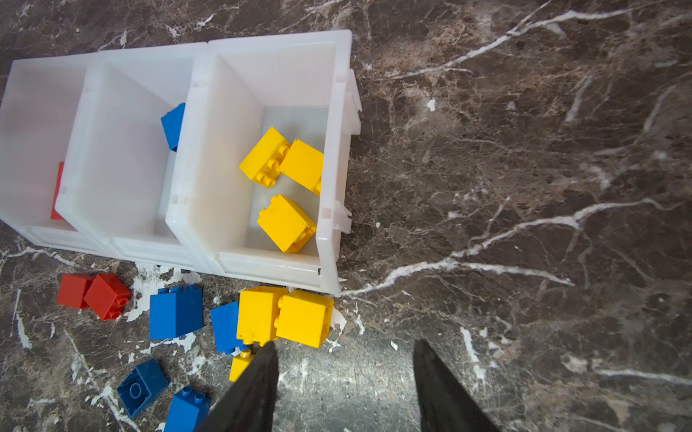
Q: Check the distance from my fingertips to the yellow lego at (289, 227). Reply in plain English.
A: It measures 13.1 cm.
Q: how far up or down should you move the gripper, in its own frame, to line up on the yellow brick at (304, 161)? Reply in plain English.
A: In the tool frame, the vertical correction needed to align with the yellow brick at (304, 161) is 3.1 cm up.
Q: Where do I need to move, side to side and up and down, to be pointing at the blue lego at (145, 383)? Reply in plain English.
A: Move 19.1 cm to the left and 15.4 cm down to align with the blue lego at (145, 383).
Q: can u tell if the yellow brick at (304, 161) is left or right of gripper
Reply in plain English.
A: Hmm, left.
